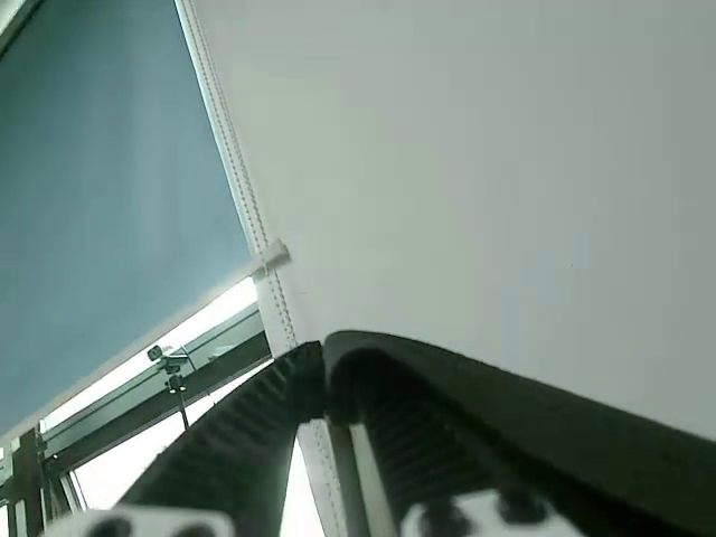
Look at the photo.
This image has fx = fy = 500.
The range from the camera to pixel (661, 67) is 58.5 centimetres.
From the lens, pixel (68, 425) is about 126.9 centimetres away.
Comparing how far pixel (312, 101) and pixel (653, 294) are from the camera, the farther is pixel (312, 101).
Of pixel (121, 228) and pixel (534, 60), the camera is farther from pixel (121, 228).
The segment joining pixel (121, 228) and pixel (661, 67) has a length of 107.2 centimetres.
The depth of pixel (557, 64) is 64.0 centimetres.
